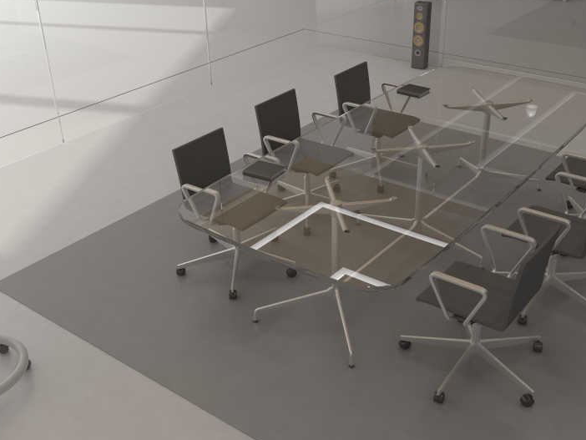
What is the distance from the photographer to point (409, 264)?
3276 millimetres

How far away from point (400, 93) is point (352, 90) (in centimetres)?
48

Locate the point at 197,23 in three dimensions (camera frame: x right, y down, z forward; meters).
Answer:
(-0.95, -1.96, 7.37)

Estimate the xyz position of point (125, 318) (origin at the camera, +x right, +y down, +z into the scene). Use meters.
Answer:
(-0.95, 0.56, 4.19)

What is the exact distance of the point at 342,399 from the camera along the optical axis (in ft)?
11.7

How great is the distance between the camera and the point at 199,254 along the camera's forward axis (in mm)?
4785

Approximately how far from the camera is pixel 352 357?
12.3ft

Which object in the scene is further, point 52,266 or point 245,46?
point 245,46

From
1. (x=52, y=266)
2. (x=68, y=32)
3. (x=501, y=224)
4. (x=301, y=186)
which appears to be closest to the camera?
(x=301, y=186)

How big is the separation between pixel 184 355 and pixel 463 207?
1633 millimetres

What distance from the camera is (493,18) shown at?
7495 millimetres

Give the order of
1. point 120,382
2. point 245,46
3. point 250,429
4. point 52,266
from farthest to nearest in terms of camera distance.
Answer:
point 245,46 → point 52,266 → point 120,382 → point 250,429

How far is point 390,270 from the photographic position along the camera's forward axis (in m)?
3.23

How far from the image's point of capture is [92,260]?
15.6 feet

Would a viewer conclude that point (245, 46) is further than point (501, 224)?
Yes

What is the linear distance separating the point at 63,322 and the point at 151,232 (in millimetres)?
1059

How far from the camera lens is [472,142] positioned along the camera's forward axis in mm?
4450

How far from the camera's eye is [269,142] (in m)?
5.02

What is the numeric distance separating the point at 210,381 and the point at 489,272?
1505 millimetres

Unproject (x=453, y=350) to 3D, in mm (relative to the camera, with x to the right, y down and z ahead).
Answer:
(840, 681, 3872)

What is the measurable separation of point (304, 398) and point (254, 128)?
3.54m

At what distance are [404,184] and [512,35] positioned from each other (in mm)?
4169

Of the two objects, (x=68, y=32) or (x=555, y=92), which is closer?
(x=555, y=92)
